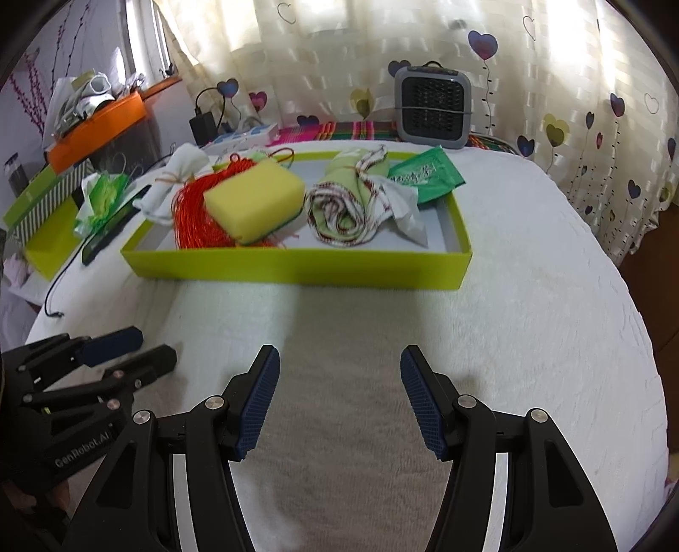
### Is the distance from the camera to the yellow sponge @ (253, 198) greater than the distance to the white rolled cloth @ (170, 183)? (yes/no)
No.

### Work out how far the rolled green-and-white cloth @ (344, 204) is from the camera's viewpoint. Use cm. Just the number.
16.8

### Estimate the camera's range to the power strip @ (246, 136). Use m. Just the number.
0.409

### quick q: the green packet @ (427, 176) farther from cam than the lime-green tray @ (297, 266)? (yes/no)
Yes.

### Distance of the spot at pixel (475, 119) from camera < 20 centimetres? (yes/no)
No.

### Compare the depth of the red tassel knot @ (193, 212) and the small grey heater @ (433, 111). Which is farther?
small grey heater

